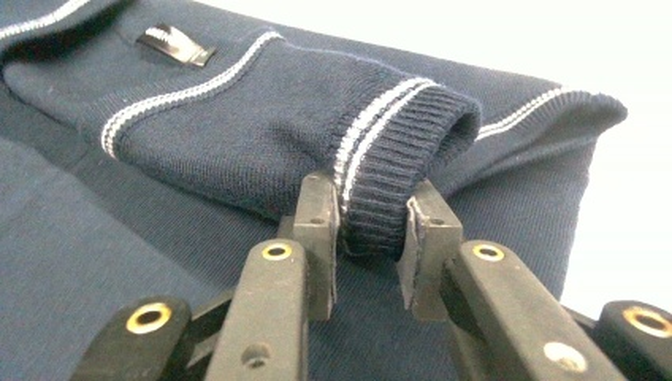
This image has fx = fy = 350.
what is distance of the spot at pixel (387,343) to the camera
Approximately 115 millimetres.

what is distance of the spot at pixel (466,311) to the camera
Approximately 70 millimetres.

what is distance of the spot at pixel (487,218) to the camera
Approximately 159 millimetres.

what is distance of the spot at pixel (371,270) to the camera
Approximately 139 millimetres.

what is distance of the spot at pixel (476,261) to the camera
Approximately 70 millimetres.

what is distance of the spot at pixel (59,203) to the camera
Approximately 176 millimetres.

